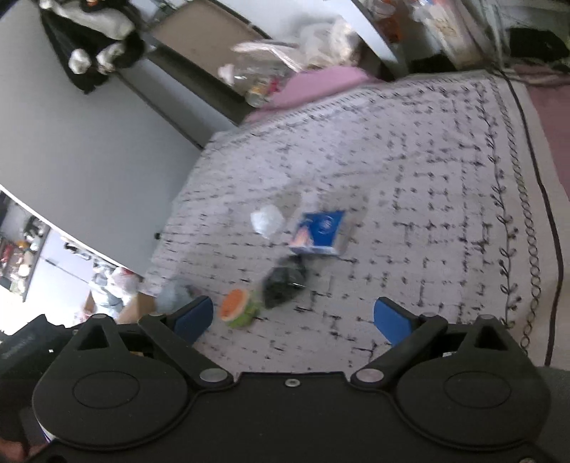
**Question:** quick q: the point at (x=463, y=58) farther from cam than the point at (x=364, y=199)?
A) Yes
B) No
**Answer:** A)

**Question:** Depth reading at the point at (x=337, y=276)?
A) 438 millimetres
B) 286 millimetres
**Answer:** B)

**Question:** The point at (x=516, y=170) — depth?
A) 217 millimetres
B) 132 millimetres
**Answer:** A)

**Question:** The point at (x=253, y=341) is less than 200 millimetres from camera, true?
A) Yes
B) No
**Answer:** B)

